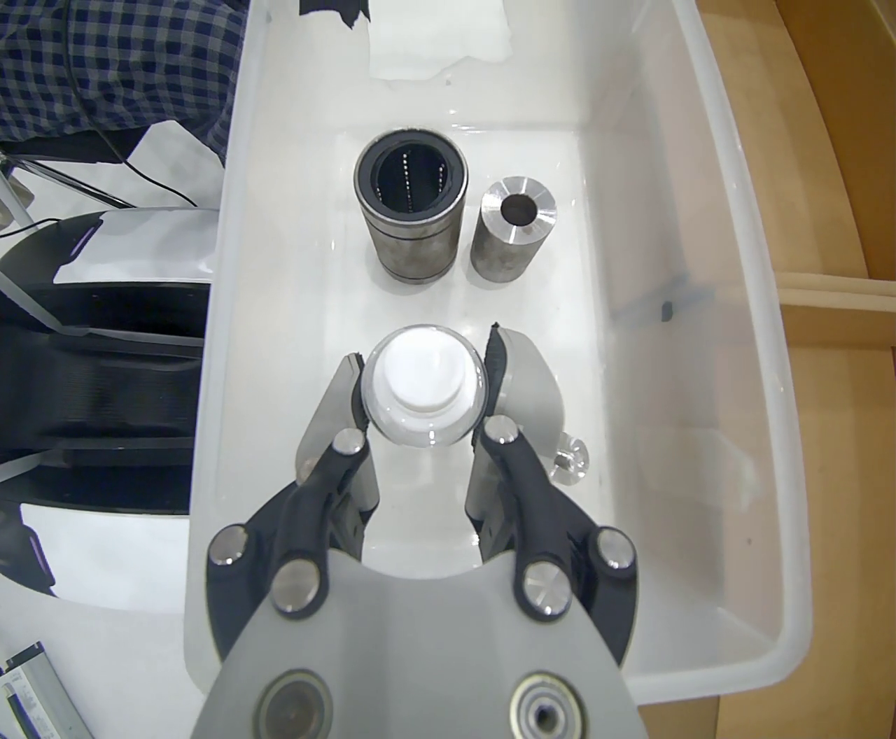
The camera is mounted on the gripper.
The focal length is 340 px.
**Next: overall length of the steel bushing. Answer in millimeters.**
59 mm

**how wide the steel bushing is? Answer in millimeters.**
35 mm

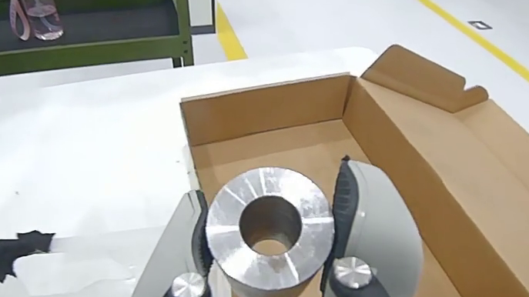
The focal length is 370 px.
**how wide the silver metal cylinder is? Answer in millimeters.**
37 mm

